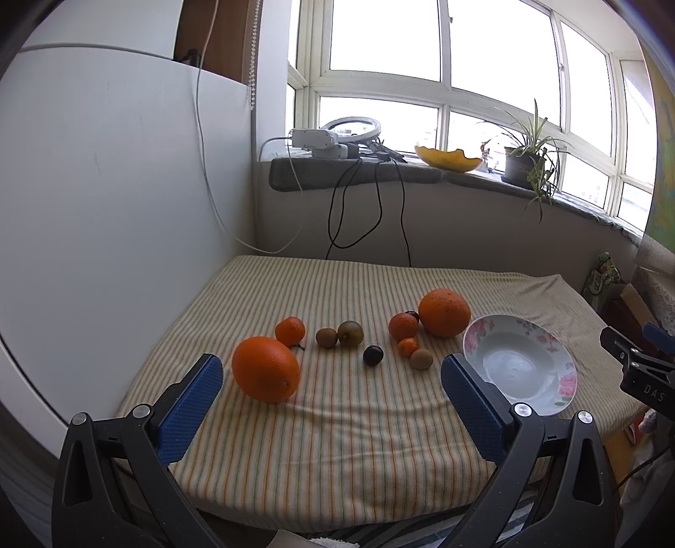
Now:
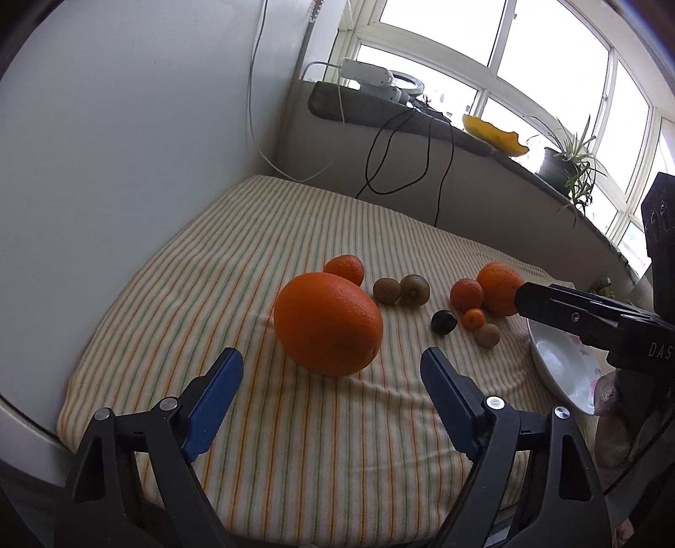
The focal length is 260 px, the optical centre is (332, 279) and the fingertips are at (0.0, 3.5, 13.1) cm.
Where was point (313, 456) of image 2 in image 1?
[256, 453]
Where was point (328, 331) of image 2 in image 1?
[254, 374]
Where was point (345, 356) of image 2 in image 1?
[266, 389]
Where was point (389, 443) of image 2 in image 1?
[310, 446]
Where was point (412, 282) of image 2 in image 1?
[344, 328]
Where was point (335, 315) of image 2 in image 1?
[257, 363]
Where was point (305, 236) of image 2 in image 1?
[270, 304]
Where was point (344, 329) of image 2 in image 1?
[263, 371]
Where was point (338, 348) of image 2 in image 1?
[261, 384]
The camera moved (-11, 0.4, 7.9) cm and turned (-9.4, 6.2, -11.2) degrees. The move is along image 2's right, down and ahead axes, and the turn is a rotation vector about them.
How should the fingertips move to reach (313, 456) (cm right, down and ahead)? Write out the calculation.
Same point in image 1: (256, 453)
Lens distortion: too large to triangulate
Depth by eye ≈ 13.0 cm
Right of the camera ≈ -1.2 cm
Down from the camera ≈ 10.7 cm
From the fingertips = (right, down, depth) − fingertips = (-1.2, 10.7, 13.0) − (0.0, 3.5, 13.1) = (-1.2, 7.2, -0.1) cm
Between the fingers? no
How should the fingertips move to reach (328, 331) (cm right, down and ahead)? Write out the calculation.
Same point in image 1: (254, 374)
Lens distortion: too large to triangulate
Depth by eye ≈ 15.2 cm
Right of the camera = (x − centre x) × depth ÷ focal length = (328 − 332) × 15.2 ÷ 260 = -0.2 cm
Down from the camera = (y − centre y) × depth ÷ focal length = (331 − 279) × 15.2 ÷ 260 = 3.0 cm
From the fingertips = (right, down, depth) − fingertips = (-0.2, 3.0, 15.2) − (0.0, 3.5, 13.1) = (-0.2, -0.5, 2.1) cm
Between the fingers? no
